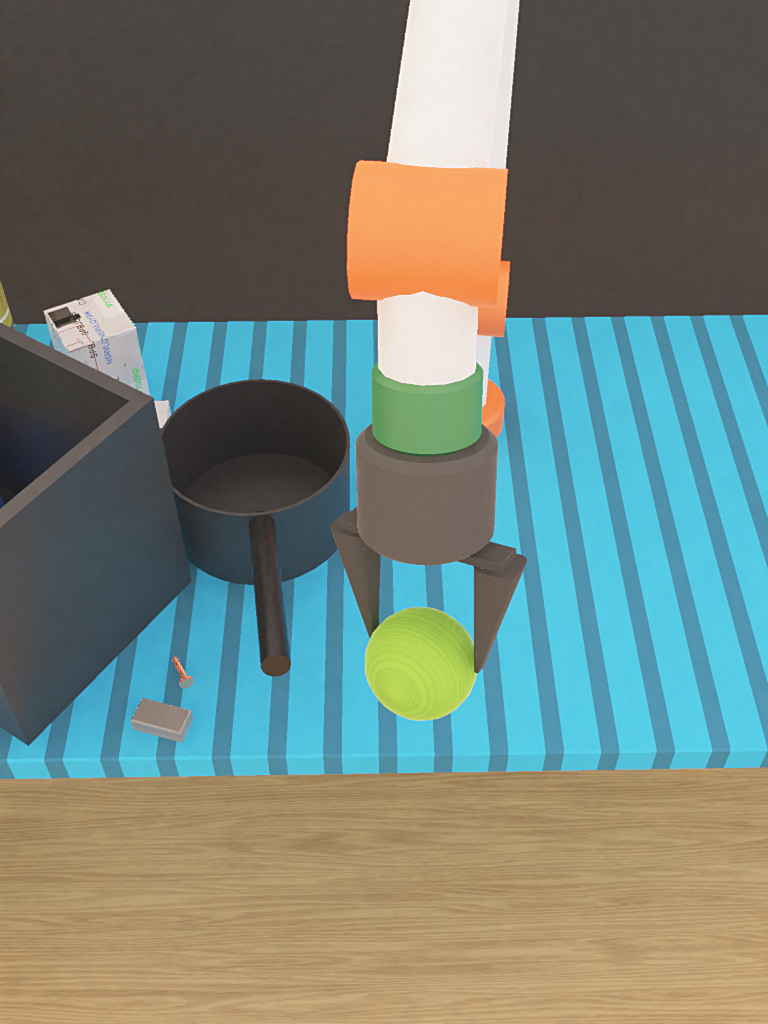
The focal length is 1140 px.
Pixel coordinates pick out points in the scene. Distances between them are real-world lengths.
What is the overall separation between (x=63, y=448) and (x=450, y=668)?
1.499 feet

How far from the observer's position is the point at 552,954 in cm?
156.5

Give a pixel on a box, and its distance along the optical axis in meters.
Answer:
[99,337], 1.099 meters

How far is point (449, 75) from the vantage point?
567 millimetres

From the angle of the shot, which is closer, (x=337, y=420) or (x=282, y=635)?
(x=282, y=635)

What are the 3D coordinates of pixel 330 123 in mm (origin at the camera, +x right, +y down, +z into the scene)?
(-62, -447, 1315)

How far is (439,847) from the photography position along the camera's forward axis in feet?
5.480

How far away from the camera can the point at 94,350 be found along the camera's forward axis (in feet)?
3.617

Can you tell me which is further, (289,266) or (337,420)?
(289,266)

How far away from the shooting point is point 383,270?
1.793ft

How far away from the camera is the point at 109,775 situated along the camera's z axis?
916 mm

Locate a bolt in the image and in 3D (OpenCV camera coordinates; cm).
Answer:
(184, 678), at (-16.3, 13.6, 93.5)

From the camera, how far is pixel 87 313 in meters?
1.124

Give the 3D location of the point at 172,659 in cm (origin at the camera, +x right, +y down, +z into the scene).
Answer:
(-17.6, 12.3, 95.3)

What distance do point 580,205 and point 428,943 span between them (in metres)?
1.003

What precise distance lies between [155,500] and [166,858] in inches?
36.04

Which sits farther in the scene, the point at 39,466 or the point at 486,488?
the point at 39,466

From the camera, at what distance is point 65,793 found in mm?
1731

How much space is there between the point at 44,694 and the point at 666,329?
0.759 meters
